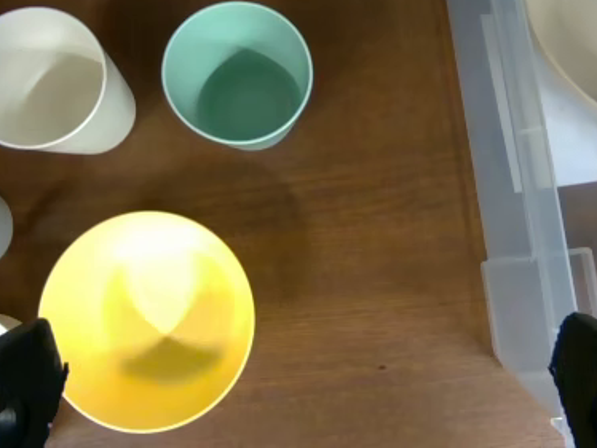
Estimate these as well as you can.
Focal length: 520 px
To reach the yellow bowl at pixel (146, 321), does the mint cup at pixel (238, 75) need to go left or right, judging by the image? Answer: left
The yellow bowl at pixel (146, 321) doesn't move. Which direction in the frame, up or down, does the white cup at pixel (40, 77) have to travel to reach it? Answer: down
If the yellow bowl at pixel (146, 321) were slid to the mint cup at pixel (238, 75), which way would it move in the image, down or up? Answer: up
